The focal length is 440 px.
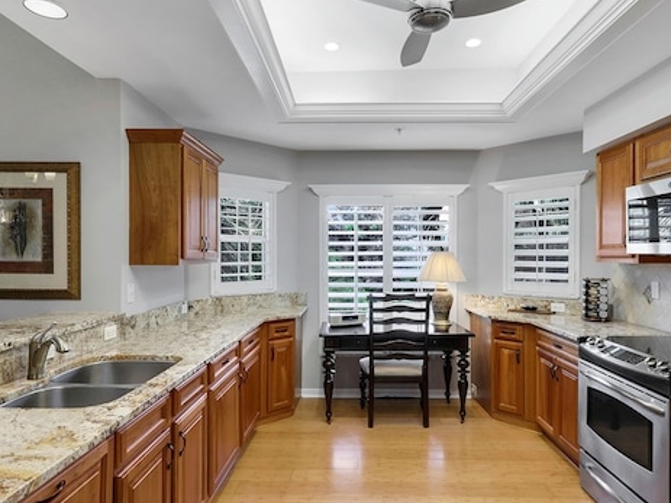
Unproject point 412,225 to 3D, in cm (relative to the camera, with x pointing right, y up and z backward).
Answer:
(82, 27, -464)

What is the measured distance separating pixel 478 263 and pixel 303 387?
2.27 m

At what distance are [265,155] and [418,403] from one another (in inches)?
115

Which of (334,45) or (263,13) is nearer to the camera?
(263,13)

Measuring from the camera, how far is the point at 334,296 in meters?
4.62

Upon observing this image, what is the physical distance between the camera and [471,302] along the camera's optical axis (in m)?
4.58

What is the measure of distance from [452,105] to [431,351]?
2081 millimetres

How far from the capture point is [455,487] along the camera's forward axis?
2715 mm

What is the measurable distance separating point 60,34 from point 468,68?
2974mm

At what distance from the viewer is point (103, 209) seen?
2.79 metres

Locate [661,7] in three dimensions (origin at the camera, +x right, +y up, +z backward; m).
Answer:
(1.50, 1.12, -2.01)

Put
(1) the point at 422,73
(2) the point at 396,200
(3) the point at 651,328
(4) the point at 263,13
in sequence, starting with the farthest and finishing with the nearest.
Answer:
(2) the point at 396,200 > (1) the point at 422,73 > (3) the point at 651,328 > (4) the point at 263,13

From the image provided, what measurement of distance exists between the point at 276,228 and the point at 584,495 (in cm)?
339

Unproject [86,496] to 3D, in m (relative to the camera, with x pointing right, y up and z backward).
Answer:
(-0.74, -0.73, -1.29)

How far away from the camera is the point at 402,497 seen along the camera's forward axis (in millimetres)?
2604

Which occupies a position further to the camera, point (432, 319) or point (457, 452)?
point (432, 319)

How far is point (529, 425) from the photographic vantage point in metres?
3.58

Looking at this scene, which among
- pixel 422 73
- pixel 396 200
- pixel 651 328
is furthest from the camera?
pixel 396 200

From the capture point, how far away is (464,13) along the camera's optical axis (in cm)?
227

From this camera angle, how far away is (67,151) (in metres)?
2.80

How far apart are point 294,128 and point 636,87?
2.54 m

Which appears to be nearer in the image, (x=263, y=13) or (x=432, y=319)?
(x=263, y=13)

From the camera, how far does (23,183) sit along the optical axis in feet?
9.10
